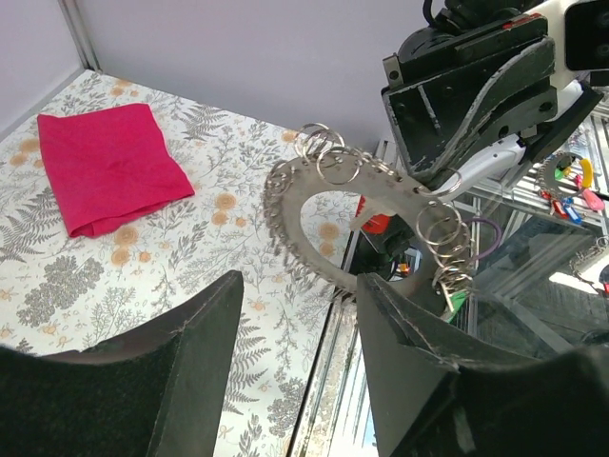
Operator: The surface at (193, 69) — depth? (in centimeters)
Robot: Around 84.4 centimeters
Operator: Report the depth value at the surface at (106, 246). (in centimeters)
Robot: Around 61.6 centimeters
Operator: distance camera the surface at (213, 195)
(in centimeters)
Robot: Around 70.3 centimeters
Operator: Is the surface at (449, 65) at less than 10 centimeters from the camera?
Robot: No
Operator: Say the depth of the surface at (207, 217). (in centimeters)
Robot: Around 67.3 centimeters
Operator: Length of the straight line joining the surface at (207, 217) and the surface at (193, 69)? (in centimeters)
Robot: Around 39.4 centimeters
